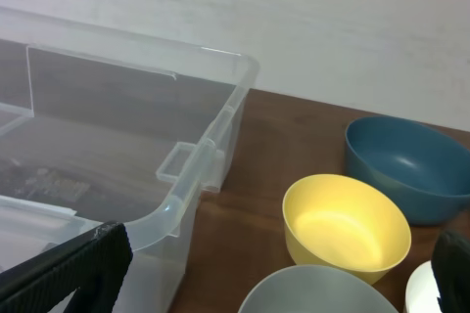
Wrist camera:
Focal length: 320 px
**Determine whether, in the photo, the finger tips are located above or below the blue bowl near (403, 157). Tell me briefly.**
The finger tips appear below the blue bowl near (403, 157) in the photo.

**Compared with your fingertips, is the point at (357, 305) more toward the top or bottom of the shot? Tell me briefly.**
The point at (357, 305) is closer to the bottom edge than the fingertips.

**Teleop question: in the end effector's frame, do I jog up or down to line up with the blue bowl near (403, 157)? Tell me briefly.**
Shift down.

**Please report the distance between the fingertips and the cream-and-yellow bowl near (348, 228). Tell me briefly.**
Looks like 264 mm.

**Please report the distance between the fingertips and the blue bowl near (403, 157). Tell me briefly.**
Looks like 399 mm.

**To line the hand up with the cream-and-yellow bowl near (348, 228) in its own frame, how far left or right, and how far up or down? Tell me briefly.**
Move 75 mm right and 160 mm down.

